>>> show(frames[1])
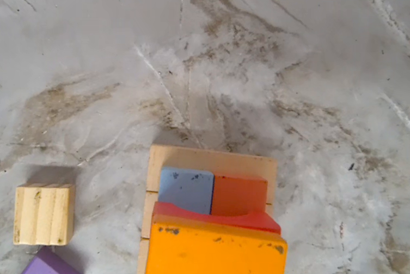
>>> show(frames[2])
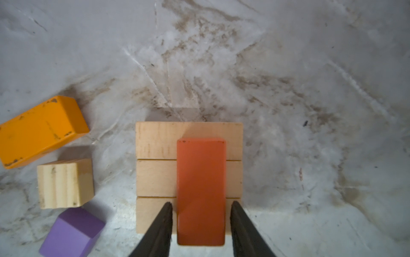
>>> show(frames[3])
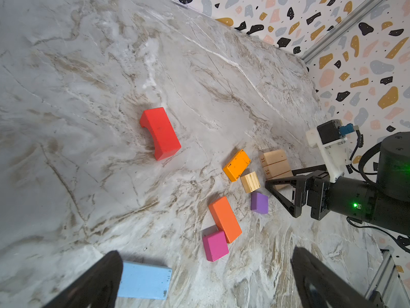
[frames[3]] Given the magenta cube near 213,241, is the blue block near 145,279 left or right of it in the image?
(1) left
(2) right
(1) left

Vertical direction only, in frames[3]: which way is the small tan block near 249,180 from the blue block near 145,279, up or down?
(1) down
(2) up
(2) up

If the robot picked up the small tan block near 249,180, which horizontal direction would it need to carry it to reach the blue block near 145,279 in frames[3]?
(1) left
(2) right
(1) left

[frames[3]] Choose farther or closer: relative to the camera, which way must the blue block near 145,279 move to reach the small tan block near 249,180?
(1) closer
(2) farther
(2) farther

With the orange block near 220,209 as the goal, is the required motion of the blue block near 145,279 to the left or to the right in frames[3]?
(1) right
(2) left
(1) right

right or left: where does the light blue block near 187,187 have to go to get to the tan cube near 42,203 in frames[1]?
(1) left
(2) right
(1) left

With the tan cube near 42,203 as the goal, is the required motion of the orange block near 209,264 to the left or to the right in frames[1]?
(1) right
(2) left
(2) left

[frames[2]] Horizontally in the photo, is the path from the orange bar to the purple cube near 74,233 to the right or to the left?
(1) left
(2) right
(1) left

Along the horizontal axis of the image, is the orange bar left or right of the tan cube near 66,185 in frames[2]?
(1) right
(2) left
(1) right

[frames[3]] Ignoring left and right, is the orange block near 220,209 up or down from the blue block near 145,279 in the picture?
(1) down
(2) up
(2) up

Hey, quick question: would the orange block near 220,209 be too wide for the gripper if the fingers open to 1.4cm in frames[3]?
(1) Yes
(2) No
(1) Yes

